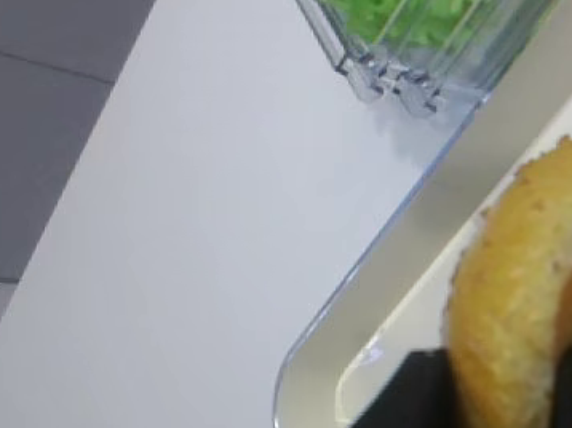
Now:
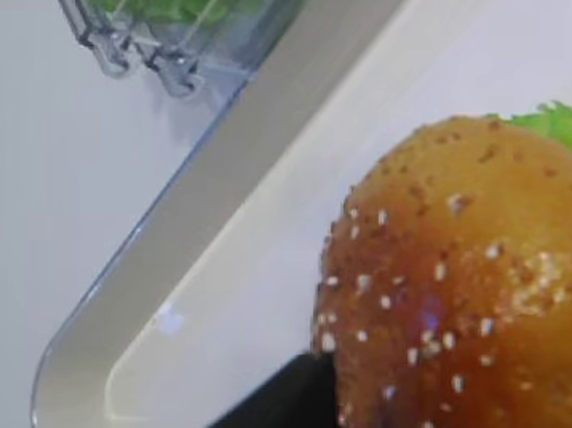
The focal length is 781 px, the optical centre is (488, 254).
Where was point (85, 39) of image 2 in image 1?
[340, 67]
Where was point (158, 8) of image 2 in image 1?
[411, 35]
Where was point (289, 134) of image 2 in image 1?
[517, 151]
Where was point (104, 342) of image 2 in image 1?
[336, 352]
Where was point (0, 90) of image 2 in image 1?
[224, 116]
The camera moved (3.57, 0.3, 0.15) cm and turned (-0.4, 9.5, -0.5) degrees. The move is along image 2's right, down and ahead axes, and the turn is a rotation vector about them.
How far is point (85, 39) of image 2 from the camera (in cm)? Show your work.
In image 1: (340, 67)
Lens distortion: small
Without the rotation = (340, 67) rotated by (0.4, -9.5, 0.5) degrees = (202, 50)
Parallax in x = 202 - 85 = 117 px
Pixels from centre = 202 - 488 = -286 px
Depth = (focal length * move right - pixels from centre * move ahead) / parallax = (781 * 3.57 - (-286) * 0.15) / 117 = (2788.17 - (-42.9)) / 117 = 2831.07 / 117 = 24.2 cm
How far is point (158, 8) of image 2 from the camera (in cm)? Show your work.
In image 1: (411, 35)
Lens distortion: small
Without the rotation = (411, 35) rotated by (0.4, -9.5, 0.5) degrees = (279, 21)
Parallax in x = 279 - 158 = 121 px
Pixels from centre = 279 - 488 = -209 px
Depth = (focal length * move right - pixels from centre * move ahead) / parallax = (781 * 3.57 - (-209) * 0.15) / 121 = (2788.17 - (-31.35)) / 121 = 2819.52 / 121 = 23.3 cm
